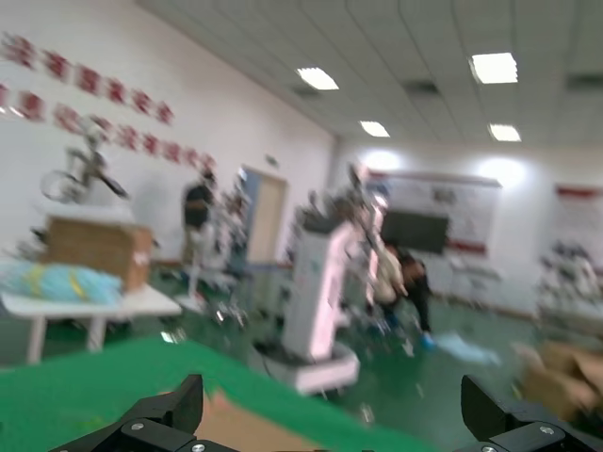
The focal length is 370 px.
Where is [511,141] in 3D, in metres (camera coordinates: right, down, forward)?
(3.973, -1.656, 7.009)

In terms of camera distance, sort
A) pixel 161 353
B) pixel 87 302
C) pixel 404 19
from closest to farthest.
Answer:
pixel 161 353 < pixel 87 302 < pixel 404 19

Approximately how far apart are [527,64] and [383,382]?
423.2 cm

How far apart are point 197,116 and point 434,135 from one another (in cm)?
465.3

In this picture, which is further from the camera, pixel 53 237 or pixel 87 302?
pixel 53 237

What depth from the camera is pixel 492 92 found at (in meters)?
5.409

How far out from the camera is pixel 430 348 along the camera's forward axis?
4.128 m

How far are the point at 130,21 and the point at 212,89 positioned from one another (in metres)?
1.557

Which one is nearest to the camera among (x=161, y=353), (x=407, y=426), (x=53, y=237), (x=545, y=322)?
(x=161, y=353)

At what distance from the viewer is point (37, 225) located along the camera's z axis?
4535 millimetres

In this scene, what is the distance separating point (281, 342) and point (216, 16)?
4513 mm

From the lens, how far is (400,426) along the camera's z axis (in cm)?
235.4

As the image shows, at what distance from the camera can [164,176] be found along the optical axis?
583.2 centimetres

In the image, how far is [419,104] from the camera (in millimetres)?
6346

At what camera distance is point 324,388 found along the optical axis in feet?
8.049

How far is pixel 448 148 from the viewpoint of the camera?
24.843ft

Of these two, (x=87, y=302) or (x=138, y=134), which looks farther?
(x=138, y=134)

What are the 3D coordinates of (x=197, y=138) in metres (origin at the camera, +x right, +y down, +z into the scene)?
(-1.780, -1.498, 6.182)

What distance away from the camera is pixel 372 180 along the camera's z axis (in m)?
8.234

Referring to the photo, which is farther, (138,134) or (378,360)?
(138,134)

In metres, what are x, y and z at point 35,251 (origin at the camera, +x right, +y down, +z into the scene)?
(-1.380, 0.122, 1.878)

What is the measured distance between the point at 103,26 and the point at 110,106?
101.2cm

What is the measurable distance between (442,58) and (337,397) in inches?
174.43
